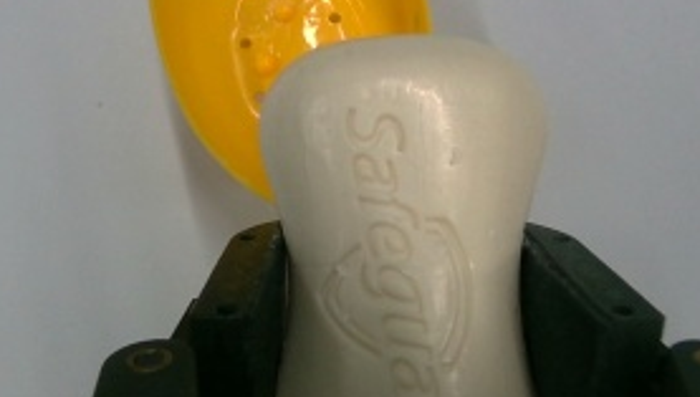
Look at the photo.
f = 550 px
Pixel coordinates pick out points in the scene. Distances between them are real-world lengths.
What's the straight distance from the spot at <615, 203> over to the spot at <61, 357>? 20.1 cm
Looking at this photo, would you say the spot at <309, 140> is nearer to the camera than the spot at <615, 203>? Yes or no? Yes
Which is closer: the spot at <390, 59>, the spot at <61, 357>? The spot at <390, 59>
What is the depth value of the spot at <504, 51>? 21.7 cm
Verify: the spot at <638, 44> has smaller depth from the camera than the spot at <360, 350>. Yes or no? No
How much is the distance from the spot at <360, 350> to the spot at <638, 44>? 20.2 cm
